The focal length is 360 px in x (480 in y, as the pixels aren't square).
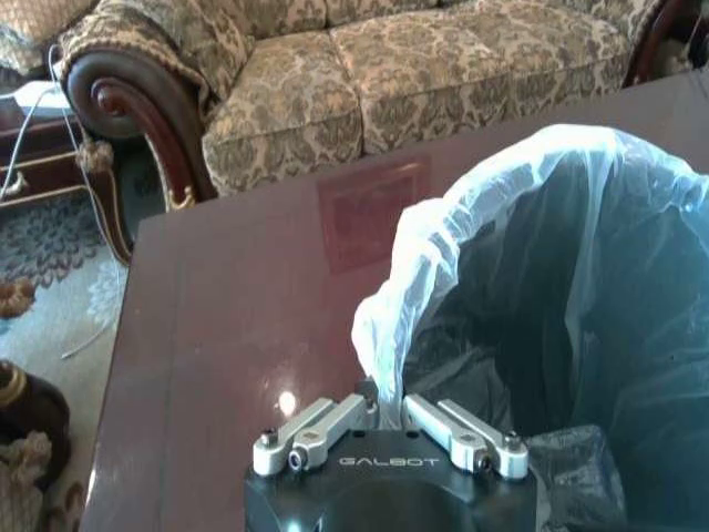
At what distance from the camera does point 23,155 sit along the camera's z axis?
3.756ft

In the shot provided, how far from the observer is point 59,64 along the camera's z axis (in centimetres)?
104.5

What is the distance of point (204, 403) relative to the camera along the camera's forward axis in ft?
1.738

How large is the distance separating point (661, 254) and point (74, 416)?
1447 millimetres

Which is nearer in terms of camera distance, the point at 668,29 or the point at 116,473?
the point at 116,473

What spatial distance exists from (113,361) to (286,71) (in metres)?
0.961

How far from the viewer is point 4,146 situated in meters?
1.114

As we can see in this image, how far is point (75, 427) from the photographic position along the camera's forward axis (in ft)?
3.594

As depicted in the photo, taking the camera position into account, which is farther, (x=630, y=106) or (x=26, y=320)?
(x=26, y=320)

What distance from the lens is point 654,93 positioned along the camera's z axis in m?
0.994

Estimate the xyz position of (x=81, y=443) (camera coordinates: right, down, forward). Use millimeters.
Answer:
(-829, 394, 1066)

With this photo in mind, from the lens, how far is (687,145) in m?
0.829

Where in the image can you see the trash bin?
(576, 288)

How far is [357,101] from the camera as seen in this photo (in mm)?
1217

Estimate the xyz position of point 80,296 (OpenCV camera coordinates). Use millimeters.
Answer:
(-1094, 84, 1402)

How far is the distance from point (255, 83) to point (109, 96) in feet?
1.420

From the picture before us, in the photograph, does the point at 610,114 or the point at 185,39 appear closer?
the point at 610,114

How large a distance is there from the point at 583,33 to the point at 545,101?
25.9 centimetres
